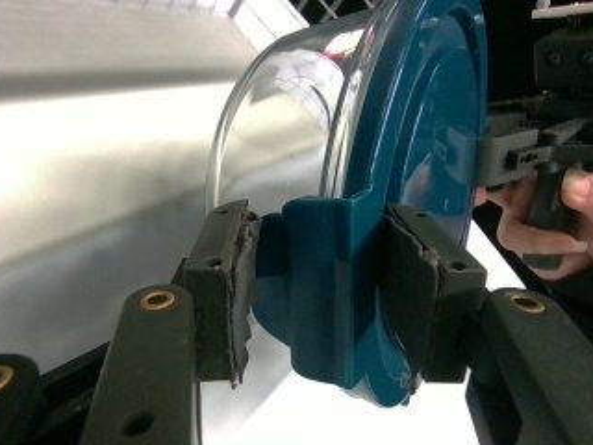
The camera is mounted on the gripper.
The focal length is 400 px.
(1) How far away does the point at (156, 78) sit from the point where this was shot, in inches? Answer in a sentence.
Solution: The z-distance from the camera to the point at (156, 78) is 10.5 in.
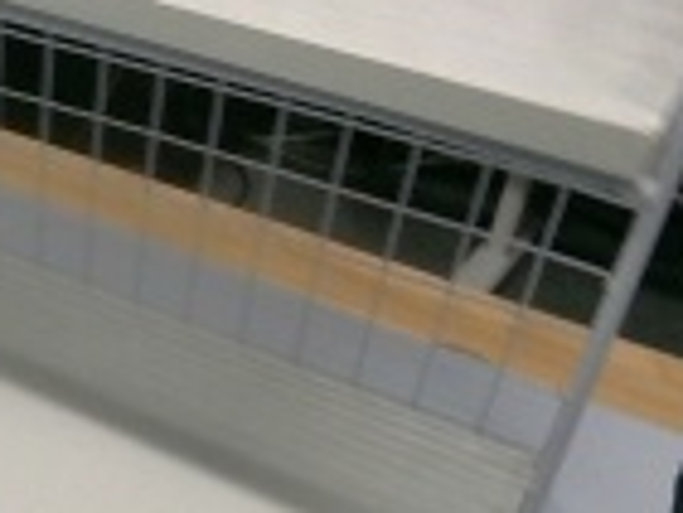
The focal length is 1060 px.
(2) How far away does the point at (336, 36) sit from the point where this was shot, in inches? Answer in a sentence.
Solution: The z-distance from the camera to the point at (336, 36) is 8.4 in.
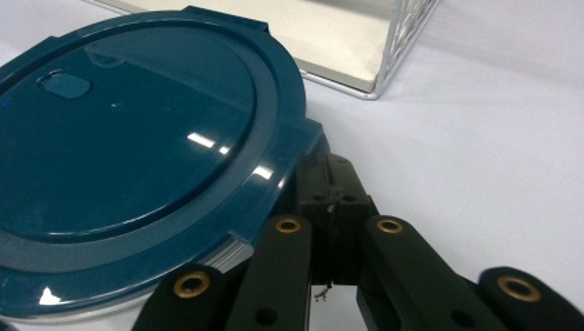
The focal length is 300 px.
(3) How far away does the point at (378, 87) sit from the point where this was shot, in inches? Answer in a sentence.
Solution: The z-distance from the camera to the point at (378, 87) is 8.0 in.
